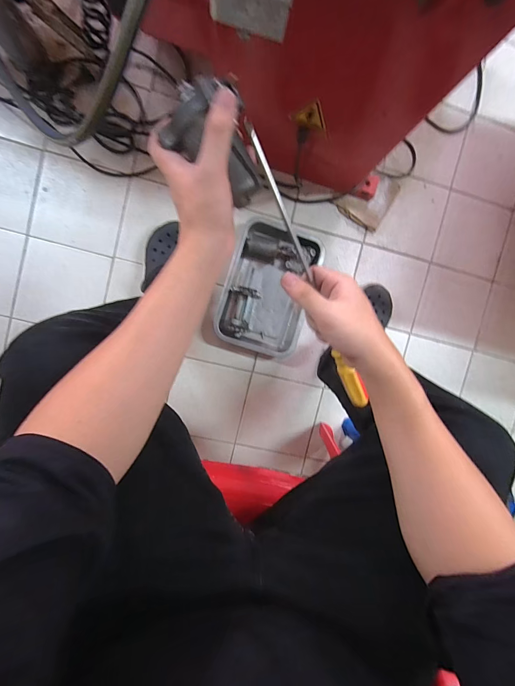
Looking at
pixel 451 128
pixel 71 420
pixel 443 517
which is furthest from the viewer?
pixel 451 128

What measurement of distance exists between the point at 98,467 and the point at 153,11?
94.4 cm

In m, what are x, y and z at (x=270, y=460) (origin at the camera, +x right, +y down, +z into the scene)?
(0.037, 0.324, 0.861)

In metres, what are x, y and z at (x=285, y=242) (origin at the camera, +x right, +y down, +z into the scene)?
(0.069, -0.252, 0.782)

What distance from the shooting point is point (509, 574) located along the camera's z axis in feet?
0.82

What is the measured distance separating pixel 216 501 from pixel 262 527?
89 millimetres

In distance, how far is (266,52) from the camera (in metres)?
0.76

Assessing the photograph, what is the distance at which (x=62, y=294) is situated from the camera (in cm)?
81.0

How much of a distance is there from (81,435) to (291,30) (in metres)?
0.96

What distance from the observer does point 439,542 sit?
10.94 inches

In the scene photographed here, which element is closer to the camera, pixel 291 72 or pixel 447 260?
pixel 291 72

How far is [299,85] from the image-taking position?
2.647ft

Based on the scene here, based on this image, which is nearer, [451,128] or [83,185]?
[83,185]

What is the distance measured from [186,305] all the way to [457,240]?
91.4cm

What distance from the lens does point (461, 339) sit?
0.91 m

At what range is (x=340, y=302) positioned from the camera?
280 mm

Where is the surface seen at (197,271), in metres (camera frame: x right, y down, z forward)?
(-0.051, -0.061, 0.266)

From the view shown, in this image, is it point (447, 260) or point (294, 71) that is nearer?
point (294, 71)

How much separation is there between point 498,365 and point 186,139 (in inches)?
41.64

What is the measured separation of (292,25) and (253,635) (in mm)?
1063

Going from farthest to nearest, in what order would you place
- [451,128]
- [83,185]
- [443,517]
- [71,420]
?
1. [451,128]
2. [83,185]
3. [443,517]
4. [71,420]

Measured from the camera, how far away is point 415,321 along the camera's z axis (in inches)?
34.80

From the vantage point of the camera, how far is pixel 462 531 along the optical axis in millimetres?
269
